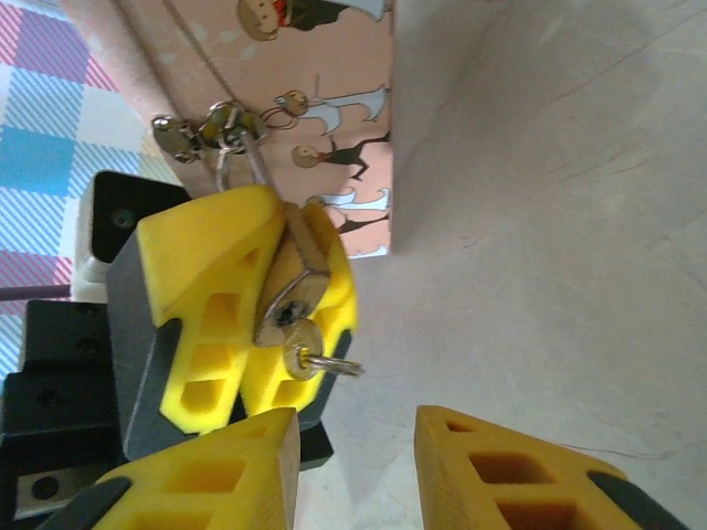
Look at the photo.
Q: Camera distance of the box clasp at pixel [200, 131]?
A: Around 5.8 inches
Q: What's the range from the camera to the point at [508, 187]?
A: Around 7.0 inches
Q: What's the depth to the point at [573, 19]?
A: Around 6.2 inches
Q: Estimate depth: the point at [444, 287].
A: Around 8.1 inches
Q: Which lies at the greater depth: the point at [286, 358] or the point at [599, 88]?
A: The point at [599, 88]
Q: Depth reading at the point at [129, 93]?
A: Around 5.2 inches
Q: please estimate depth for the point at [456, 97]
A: Around 8.5 inches
